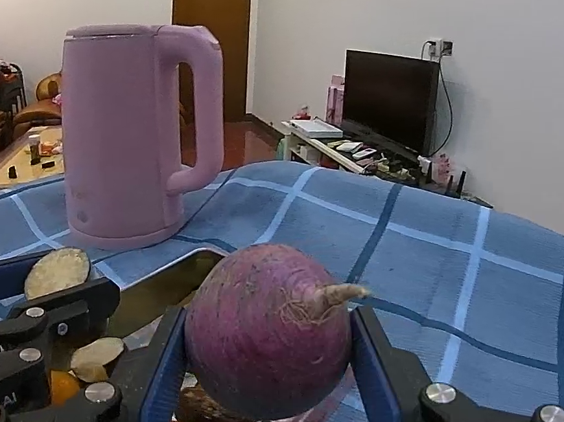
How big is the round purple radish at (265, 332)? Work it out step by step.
Real size: about 4.6 cm
Edge pixels: (196, 293), (343, 376)
Size in the image = sqrt((343 - 196)^2 + (376 - 293)^2) = 169 px
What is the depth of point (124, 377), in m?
0.08
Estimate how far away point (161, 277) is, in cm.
28.4
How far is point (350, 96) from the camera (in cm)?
221.6
